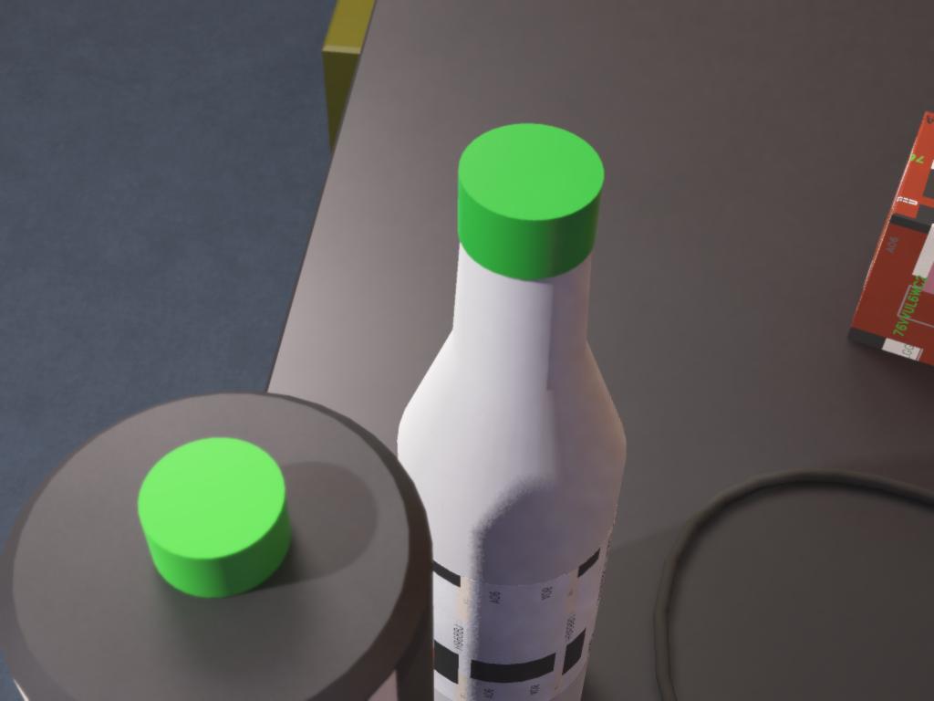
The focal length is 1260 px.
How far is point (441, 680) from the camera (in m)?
0.383
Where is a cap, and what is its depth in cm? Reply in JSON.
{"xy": [215, 517], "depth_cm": 20.3}
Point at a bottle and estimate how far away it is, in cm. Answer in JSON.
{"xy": [518, 428], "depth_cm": 29.6}
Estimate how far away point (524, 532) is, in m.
0.311
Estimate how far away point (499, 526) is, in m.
0.310
